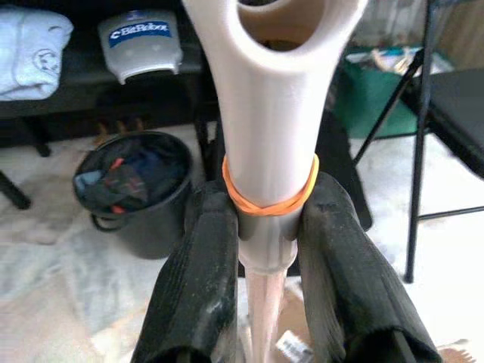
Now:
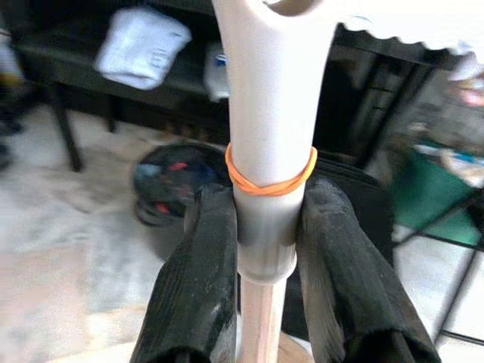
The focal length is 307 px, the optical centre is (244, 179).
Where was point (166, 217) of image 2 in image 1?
[125, 216]
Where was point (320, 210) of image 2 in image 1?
on the gripper
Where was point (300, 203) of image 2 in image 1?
moved
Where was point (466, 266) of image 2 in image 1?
[416, 150]
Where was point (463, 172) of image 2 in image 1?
[394, 67]
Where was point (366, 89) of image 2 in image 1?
hidden
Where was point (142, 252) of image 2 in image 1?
[122, 259]
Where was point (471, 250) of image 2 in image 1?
[416, 135]
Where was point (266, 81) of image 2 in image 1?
moved
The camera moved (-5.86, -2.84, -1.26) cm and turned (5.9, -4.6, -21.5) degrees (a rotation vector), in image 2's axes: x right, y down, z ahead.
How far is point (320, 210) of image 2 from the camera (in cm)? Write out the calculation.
Match in image 1: it moves with the camera, so can't triangulate
Depth: about 7.8 cm
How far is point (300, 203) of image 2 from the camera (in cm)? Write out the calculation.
Match in image 1: it moved, so can't triangulate
Depth: about 8.5 cm
